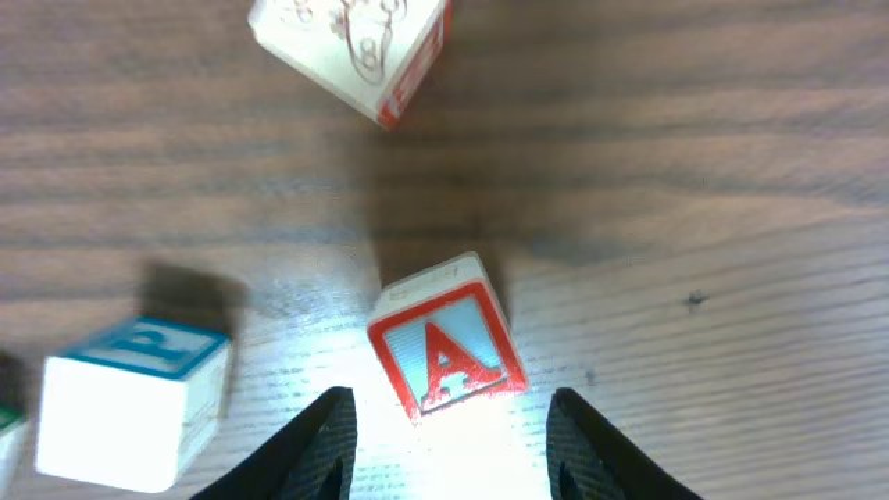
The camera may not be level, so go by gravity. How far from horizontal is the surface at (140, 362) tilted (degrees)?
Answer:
89 deg.
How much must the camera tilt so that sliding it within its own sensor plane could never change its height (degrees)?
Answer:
10 deg.
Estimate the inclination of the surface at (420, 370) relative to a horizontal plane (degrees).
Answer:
1 deg.
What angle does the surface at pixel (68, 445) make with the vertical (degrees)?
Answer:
88 deg.
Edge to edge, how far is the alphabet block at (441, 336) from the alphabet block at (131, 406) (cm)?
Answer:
5 cm.
